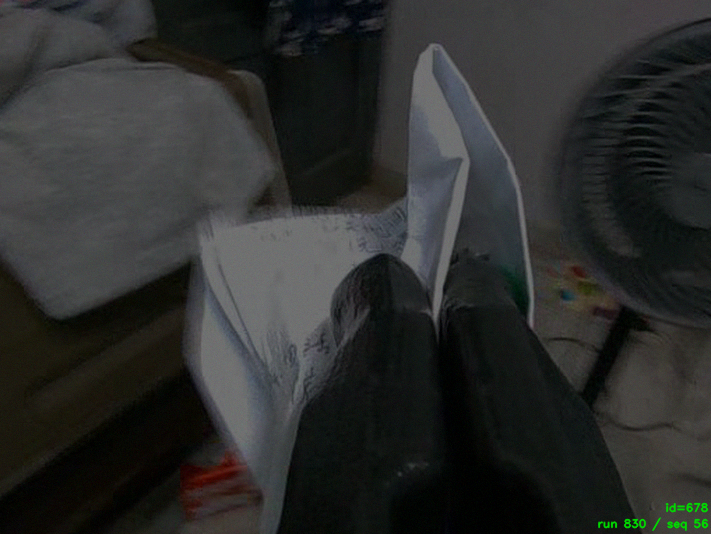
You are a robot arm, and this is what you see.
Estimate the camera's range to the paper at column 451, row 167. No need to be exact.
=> ~11 cm
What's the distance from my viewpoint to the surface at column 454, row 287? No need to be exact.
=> ~9 cm
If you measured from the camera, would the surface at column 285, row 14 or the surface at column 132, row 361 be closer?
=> the surface at column 132, row 361
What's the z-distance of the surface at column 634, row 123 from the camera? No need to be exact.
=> ~48 cm
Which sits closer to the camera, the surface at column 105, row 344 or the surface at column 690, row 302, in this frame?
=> the surface at column 105, row 344
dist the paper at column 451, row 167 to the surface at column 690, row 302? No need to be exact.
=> ~48 cm
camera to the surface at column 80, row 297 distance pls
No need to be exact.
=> ~36 cm
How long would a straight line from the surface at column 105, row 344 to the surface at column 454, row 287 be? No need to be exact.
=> ~38 cm
